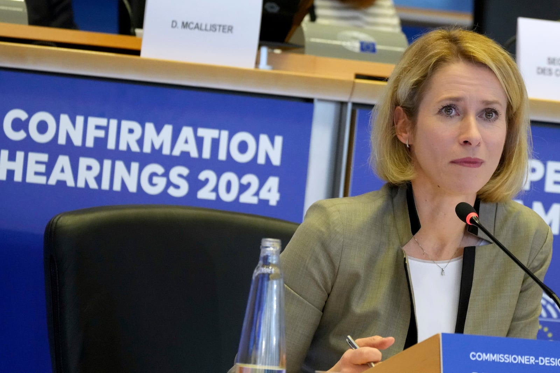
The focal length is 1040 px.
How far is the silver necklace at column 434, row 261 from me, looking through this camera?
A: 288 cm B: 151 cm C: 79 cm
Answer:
B
